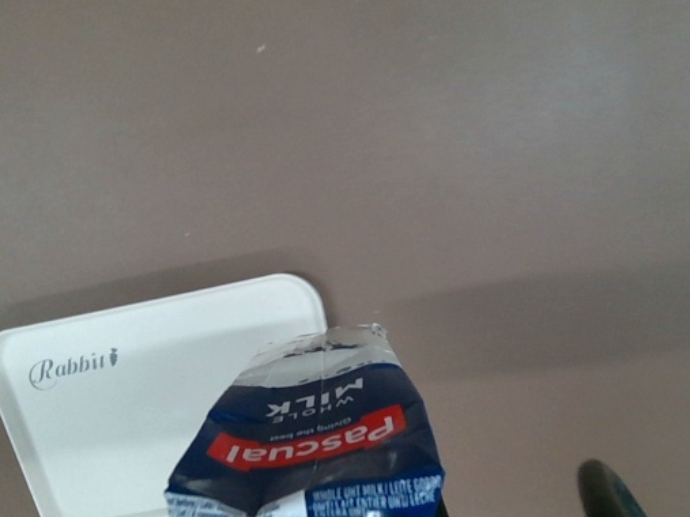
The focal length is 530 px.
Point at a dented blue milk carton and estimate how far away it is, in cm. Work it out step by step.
Position in the image: (304, 491)
Endpoints: (169, 484), (441, 482)
Size in the image = √((441 - 169)² + (484 - 482)²) = 272 px
Real size ≈ 5.9 cm
Depth = focal length × real size / size in the image = 530 × 5.9 / 272 = 11.5 cm
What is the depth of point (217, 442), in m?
0.13
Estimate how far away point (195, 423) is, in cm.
47.8
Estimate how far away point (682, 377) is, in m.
0.47
